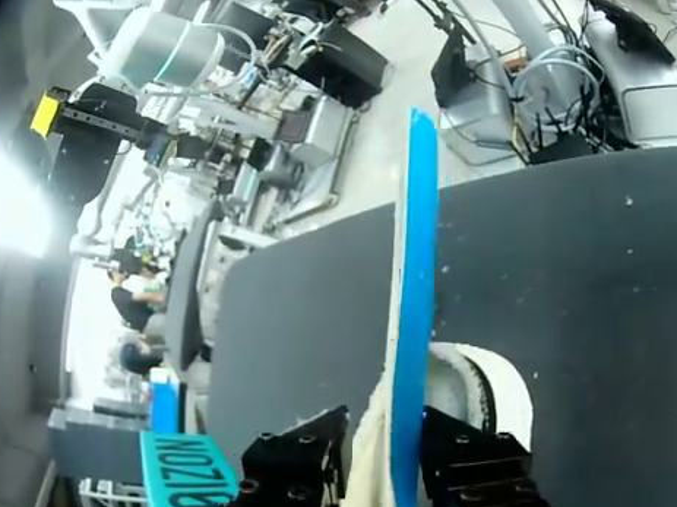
Query: Estimate the true distance between point column 288, row 51 and point column 211, row 120.
1) 1091mm
2) 695mm
Result: 2
Query: In this picture, how far from the camera is point column 211, row 120?
1) 1825mm
2) 479mm
3) 935mm
Result: 1
Query: Tell me how far into the scene point column 234, row 424 sits, measured from the camera.
1) 903mm
2) 424mm
Result: 2
Query: What's farther from the viewpoint: point column 366, row 177 or point column 620, row 200?
1) point column 620, row 200
2) point column 366, row 177
Result: 2
Query: Which is the far one, point column 609, row 399 or point column 288, row 51?
1) point column 288, row 51
2) point column 609, row 399
Result: 1
Query: What distance is point column 493, row 103 from the camera at?
1) 739mm
2) 139mm
3) 424mm
4) 243mm
Result: 1
Query: Q: distance between point column 620, row 200 and point column 366, row 177?
1) 3035mm
2) 1603mm
Result: 2
Query: Calculate the distance from point column 234, row 424 to point column 493, row 103.
1) 2888mm
2) 990mm
3) 1691mm
Result: 2
